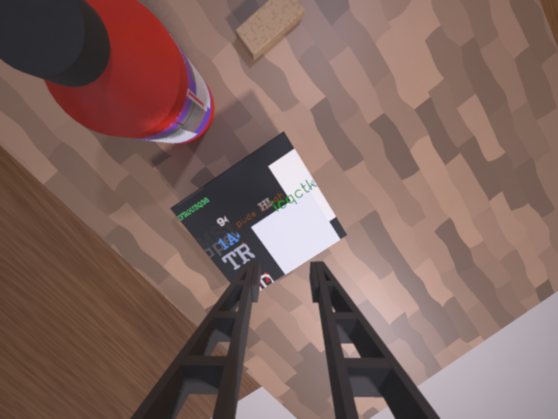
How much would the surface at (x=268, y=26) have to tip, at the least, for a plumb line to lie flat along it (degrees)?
90 degrees

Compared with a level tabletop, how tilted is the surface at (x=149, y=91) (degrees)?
56 degrees

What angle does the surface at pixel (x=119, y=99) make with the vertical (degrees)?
34 degrees

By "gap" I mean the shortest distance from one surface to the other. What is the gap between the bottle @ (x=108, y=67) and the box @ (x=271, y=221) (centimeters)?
3 cm

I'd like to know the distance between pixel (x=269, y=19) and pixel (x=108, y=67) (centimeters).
14 cm

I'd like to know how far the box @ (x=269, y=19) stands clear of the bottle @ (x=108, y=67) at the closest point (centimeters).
4 cm

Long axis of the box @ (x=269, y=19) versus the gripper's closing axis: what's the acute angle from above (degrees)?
38 degrees

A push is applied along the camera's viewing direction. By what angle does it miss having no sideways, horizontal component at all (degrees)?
14 degrees

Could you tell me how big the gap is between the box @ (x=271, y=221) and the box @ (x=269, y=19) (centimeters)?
6 cm

